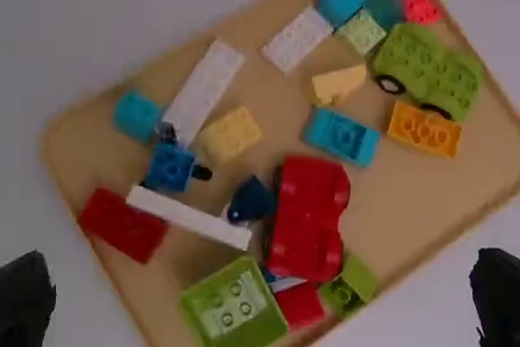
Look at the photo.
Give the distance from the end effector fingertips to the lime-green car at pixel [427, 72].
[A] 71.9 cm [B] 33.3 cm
B
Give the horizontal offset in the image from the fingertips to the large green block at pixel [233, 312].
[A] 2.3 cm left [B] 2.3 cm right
A
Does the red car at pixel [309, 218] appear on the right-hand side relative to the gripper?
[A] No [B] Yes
B
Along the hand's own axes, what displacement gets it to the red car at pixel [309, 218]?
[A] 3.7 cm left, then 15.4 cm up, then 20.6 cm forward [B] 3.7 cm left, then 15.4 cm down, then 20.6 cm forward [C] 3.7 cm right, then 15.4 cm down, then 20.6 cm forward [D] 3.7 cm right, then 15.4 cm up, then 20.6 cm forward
C
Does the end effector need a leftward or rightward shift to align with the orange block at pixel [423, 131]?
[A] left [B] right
B
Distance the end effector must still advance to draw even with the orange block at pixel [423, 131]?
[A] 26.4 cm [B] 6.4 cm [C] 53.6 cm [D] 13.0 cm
A
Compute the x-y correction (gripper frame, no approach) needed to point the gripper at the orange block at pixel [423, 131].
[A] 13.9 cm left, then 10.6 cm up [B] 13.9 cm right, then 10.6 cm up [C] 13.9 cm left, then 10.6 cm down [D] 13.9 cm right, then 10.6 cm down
D
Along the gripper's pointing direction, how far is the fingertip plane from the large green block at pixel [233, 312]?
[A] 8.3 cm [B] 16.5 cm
B
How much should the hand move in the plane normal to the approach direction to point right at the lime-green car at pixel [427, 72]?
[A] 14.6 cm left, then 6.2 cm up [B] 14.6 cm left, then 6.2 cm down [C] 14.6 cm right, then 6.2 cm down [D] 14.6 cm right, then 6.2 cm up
C
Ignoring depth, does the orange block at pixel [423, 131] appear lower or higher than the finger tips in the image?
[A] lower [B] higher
B
